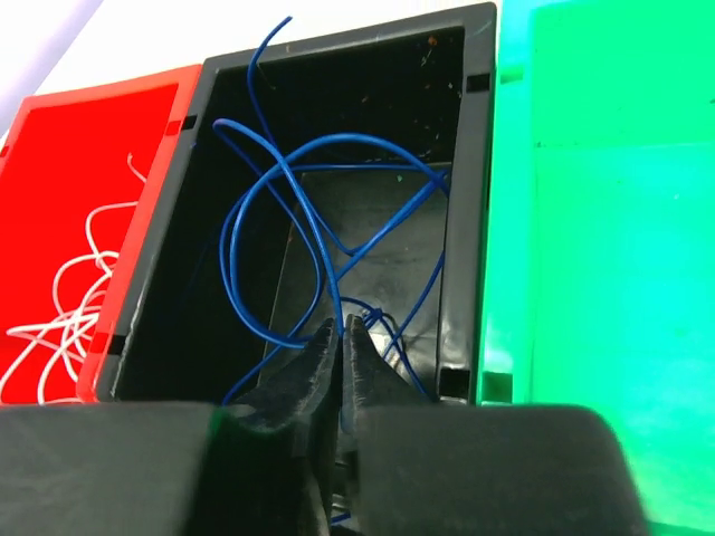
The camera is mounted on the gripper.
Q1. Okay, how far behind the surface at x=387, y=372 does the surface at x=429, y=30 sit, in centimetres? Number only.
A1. 5.2

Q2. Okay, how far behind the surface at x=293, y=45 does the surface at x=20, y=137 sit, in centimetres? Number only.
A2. 5.3

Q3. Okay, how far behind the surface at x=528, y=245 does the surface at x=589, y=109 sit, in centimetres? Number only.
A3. 5.9

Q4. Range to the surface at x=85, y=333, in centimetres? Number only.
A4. 20.9

